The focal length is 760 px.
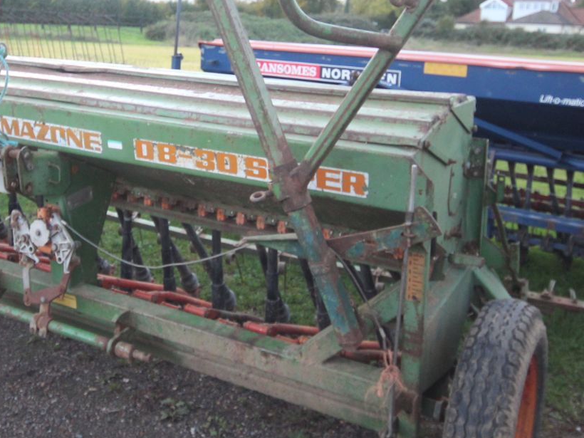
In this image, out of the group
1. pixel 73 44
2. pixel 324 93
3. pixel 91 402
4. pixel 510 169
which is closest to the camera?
pixel 324 93

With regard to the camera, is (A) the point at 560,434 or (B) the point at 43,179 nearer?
(B) the point at 43,179

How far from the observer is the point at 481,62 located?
5.39 metres

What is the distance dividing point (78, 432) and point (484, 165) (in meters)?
2.08

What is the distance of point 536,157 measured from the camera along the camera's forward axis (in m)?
5.63

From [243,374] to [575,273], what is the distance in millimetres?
3787

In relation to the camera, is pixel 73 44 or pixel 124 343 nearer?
pixel 124 343

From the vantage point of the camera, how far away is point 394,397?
260 cm

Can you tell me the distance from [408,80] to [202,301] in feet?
9.65

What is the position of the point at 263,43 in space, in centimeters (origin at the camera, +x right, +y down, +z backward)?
(-24, -146, -625)

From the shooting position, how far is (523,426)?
302 centimetres

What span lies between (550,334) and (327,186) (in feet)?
8.99

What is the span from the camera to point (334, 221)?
9.91 ft

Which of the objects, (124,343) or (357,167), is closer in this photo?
(357,167)

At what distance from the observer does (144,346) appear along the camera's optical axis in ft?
10.2

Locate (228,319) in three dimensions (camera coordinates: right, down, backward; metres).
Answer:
(-0.29, 0.44, -3.39)

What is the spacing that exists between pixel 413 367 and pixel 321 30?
123cm

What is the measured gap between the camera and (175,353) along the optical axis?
306cm

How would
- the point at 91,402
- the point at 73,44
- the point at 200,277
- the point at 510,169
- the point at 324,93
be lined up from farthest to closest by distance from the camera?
the point at 73,44
the point at 510,169
the point at 200,277
the point at 91,402
the point at 324,93

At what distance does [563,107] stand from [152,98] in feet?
10.8

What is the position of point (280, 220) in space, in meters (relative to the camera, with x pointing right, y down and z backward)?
(-0.05, 0.00, -3.03)

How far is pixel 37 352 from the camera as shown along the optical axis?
4011 millimetres

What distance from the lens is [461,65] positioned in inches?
212
